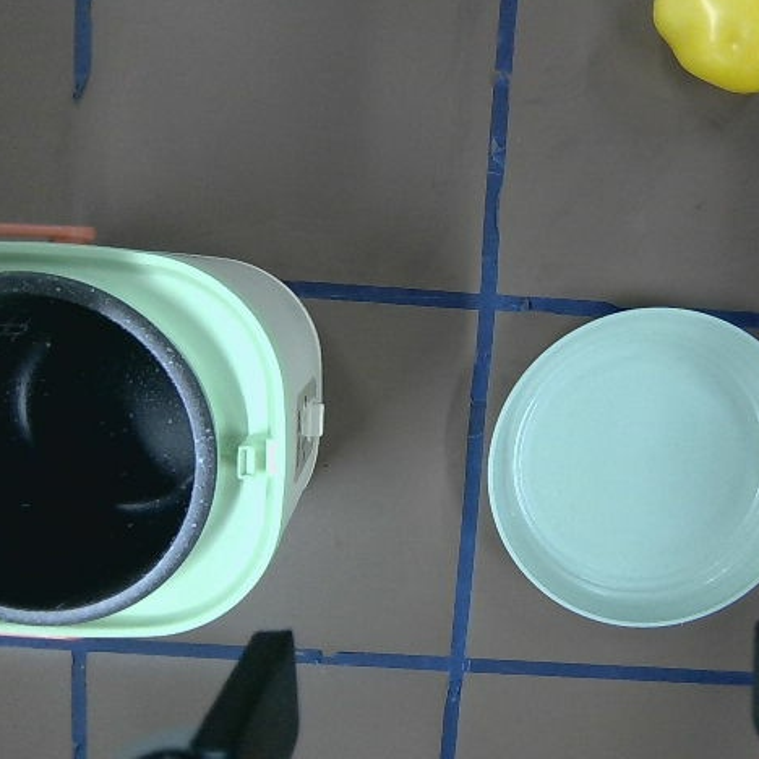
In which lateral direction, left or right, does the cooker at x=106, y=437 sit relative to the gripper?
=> left
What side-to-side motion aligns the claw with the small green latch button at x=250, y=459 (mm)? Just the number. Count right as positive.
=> -95
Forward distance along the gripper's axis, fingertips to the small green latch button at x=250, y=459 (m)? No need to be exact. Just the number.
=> 0.13
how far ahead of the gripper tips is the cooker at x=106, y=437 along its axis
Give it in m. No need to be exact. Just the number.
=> 0.26
